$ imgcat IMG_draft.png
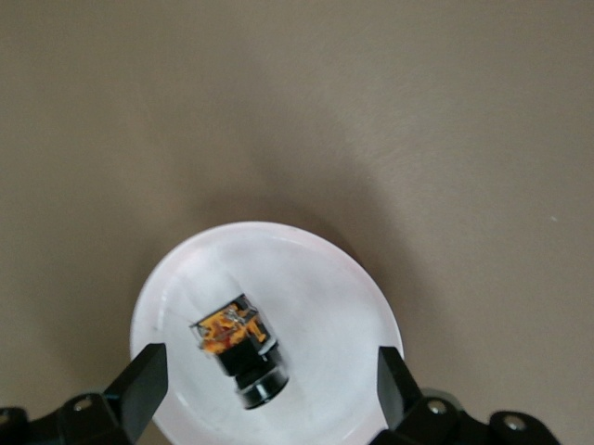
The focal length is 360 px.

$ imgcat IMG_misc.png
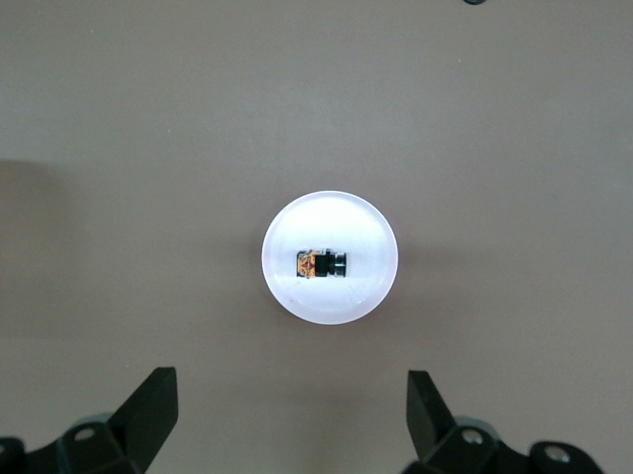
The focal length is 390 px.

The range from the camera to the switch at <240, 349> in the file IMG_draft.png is 224 millimetres.
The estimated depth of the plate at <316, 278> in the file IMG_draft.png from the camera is 235 millimetres.
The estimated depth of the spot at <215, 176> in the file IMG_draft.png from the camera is 248 millimetres.
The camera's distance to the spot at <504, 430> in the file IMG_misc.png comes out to 573 millimetres.
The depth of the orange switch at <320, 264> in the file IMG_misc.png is 520 millimetres.
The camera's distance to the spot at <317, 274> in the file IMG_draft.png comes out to 235 millimetres.
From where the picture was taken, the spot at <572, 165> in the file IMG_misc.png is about 519 millimetres away.
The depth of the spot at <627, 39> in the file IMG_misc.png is 495 millimetres.
